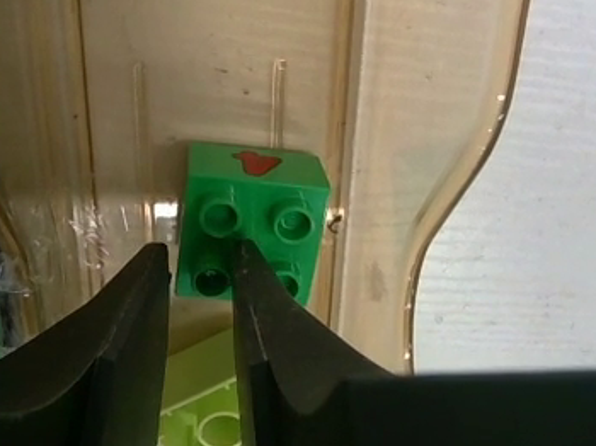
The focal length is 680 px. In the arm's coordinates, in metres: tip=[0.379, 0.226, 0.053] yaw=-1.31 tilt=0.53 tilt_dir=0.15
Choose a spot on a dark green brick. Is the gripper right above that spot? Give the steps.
Dark green brick: at (263, 201)
Spot straight below the gripper: (199, 254)
Gap right in the image ≈ 0.014 m
Gap up in the image ≈ 0.013 m
Image right, in the arm's axes = (cos(yaw), sin(yaw)) = (cos(-1.31), sin(-1.31)) = (0.258, -0.966)
Image up, in the arm's axes = (-sin(yaw), cos(yaw)) = (0.966, 0.258)
Move = gap right × image right + gap up × image up = 0.014 × (0.258, -0.966) + 0.013 × (0.966, 0.258) = (0.016, -0.010) m
Goal = tip + move = (0.379, 0.226) + (0.016, -0.010) = (0.395, 0.216) m
Distance to move = √(0.016² + (-0.010)²) = 0.019 m
Lined up (within 0.02 m)? 0.019 < 0.02, so yes
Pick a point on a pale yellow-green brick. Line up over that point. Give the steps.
Pale yellow-green brick: at (206, 428)
Spot straight below the gripper: (199, 254)
Gap right in the image ≈ 0.001 m
Gap up in the image ≈ -0.051 m
Image right, in the arm's axes = (cos(yaw), sin(yaw)) = (cos(-1.31), sin(-1.31)) = (0.258, -0.966)
Image up, in the arm's axes = (-sin(yaw), cos(yaw)) = (0.966, 0.258)
Move = gap right × image right + gap up × image up = 0.001 × (0.258, -0.966) + (-0.051) × (0.966, 0.258) = (-0.049, -0.014) m
Goal = tip + move = (0.379, 0.226) + (-0.049, -0.014) = (0.330, 0.212) m
Distance to move = √((-0.049)² + (-0.014)²) = 0.051 m
Lined up already (within 0.02 m)? 0.051 ≥ 0.02, so no
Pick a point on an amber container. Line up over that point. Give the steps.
Amber container: at (441, 11)
Spot straight below the gripper: (199, 254)
Gap right in the image ≈ 0.057 m
Gap up in the image ≈ 0.050 m
Image right, in the arm's axes = (cos(yaw), sin(yaw)) = (cos(-1.31), sin(-1.31)) = (0.258, -0.966)
Image up, in the arm's axes = (-sin(yaw), cos(yaw)) = (0.966, 0.258)
Move = gap right × image right + gap up × image up = 0.057 × (0.258, -0.966) + 0.050 × (0.966, 0.258) = (0.063, -0.042) m
Goal = tip + move = (0.379, 0.226) + (0.063, -0.042) = (0.442, 0.184) m
Distance to move = √(0.063² + (-0.042)²) = 0.076 m
Lined up already (within 0.02 m)? 0.076 ≥ 0.02, so no
